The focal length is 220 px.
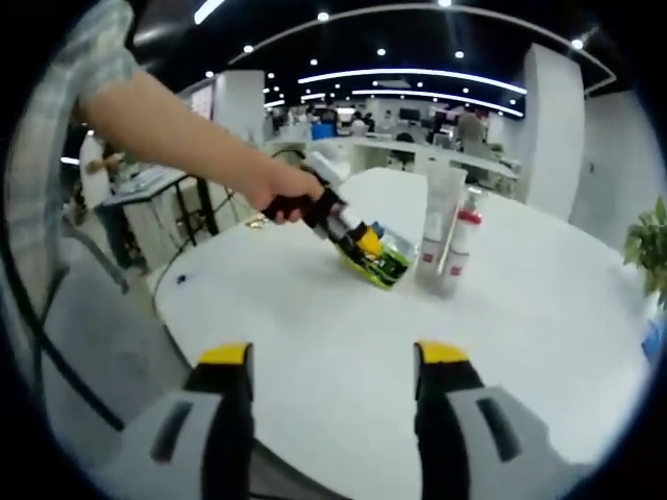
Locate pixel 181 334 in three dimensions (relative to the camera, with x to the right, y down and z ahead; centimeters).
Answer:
(-21.8, 12.4, 23.8)

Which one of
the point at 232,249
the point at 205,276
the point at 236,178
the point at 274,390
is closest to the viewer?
the point at 274,390

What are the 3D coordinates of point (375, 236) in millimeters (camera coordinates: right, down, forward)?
(62, -17, 319)

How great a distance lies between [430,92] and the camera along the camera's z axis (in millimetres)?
4290

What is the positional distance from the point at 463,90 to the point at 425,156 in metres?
4.400

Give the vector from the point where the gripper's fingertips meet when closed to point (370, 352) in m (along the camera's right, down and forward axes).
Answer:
(0.031, 0.067, 0.105)

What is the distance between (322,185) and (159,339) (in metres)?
0.337

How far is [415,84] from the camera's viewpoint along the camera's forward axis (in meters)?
4.310

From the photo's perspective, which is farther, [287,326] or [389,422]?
[287,326]

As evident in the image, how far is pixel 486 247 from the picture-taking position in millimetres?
421

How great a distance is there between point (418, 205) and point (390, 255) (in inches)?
13.04

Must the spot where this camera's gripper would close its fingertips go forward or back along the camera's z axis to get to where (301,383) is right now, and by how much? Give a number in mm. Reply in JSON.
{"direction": "forward", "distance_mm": 71}

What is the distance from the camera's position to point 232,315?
0.281 m

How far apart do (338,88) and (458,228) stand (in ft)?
19.781

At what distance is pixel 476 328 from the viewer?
24.3 centimetres

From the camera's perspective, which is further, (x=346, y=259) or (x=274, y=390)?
(x=346, y=259)

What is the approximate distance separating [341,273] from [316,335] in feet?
0.427

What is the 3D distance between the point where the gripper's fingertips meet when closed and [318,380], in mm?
119

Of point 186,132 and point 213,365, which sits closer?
point 213,365

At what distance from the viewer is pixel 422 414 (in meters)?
0.063

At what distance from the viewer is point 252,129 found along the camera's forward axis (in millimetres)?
3929

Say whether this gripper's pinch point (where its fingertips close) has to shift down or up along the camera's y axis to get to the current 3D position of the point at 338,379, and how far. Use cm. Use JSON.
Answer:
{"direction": "down", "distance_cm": 8.6}

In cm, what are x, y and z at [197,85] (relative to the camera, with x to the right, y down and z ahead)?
(-39.6, -47.1, 40.4)

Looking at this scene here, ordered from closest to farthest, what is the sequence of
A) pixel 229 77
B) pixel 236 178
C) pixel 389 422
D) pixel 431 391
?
pixel 431 391, pixel 389 422, pixel 236 178, pixel 229 77

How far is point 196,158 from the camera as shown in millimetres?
186

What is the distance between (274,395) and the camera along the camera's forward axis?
18.5 cm

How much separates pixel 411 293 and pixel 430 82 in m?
6.304
